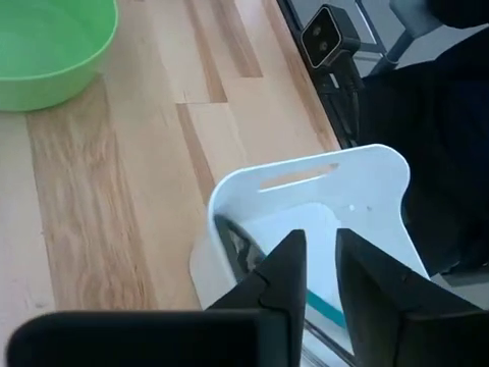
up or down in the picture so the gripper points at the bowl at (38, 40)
Up
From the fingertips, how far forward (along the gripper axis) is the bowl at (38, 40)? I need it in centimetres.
Around 13.8 cm
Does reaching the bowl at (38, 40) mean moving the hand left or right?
Left
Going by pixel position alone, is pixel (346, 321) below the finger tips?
Yes
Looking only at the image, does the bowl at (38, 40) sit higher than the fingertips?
Yes
